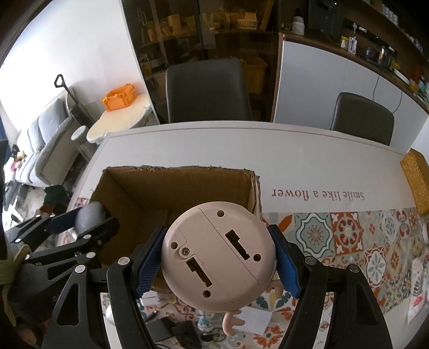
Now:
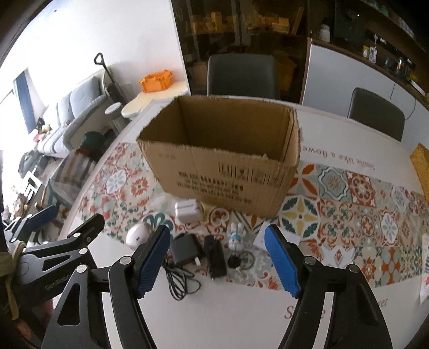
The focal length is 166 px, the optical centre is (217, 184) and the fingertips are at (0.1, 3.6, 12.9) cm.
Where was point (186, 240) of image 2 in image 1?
[157, 324]
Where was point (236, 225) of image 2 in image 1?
[203, 310]
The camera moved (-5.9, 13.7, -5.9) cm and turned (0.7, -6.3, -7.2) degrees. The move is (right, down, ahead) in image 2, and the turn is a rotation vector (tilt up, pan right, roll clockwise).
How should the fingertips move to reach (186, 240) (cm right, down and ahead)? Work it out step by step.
Same point in image 1: (157, 324)
Lens distortion: too large to triangulate
Depth by eye ~ 25.9 cm
Right of the camera ~ -5.1 cm
Down from the camera ~ 9.3 cm
Offset = (right, down, depth) - fingertips = (-5.1, 9.3, 25.9) - (0.1, 3.6, 12.9) = (-5.2, 5.7, 13.0) cm
Is that point where the fingertips would close? no
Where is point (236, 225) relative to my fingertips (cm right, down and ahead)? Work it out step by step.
Same point in image 1: (203, 310)
Lens distortion: too large to triangulate
Depth by eye ~ 28.1 cm
Right of the camera ~ 3.4 cm
Down from the camera ~ 7.2 cm
Offset = (right, down, depth) - fingertips = (3.4, 7.2, 28.1) - (0.1, 3.6, 12.9) = (3.3, 3.6, 15.2) cm
Is that point where the fingertips would close? no
